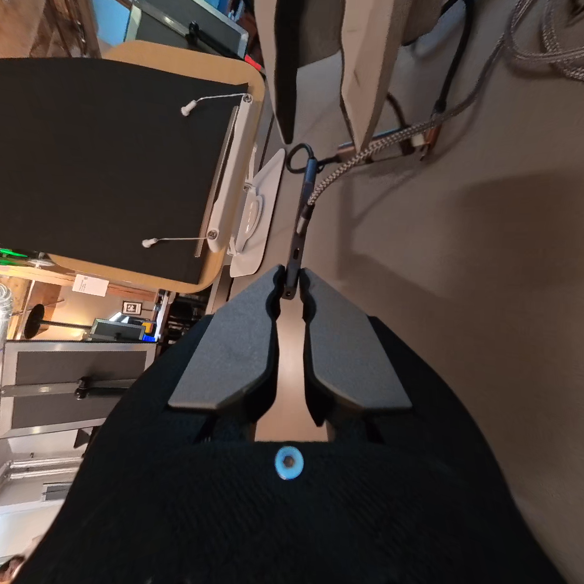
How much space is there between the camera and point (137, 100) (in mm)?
342

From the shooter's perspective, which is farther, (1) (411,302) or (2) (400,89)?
(2) (400,89)

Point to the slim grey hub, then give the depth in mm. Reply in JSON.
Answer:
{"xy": [302, 211], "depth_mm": 149}

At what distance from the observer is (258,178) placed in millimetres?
496

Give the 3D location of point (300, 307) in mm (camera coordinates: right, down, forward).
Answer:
(9, 16, 267)

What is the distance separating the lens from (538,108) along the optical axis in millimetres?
124

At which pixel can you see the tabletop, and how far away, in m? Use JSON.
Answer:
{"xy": [458, 284], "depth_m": 0.137}

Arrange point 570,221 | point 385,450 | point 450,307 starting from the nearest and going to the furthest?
point 385,450, point 570,221, point 450,307

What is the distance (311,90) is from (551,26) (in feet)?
1.082

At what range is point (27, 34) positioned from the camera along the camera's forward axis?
11.775ft

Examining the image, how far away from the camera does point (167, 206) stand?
0.321 m

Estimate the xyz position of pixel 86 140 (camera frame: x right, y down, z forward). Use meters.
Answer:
(-0.285, -0.210, 0.340)

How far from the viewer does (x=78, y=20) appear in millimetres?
4577

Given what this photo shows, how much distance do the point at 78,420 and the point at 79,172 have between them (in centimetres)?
65.7

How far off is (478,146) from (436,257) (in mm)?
69

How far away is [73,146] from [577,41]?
0.500 m

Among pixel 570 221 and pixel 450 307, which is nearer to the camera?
pixel 570 221

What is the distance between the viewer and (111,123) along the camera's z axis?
0.340m

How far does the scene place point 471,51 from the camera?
16.2cm
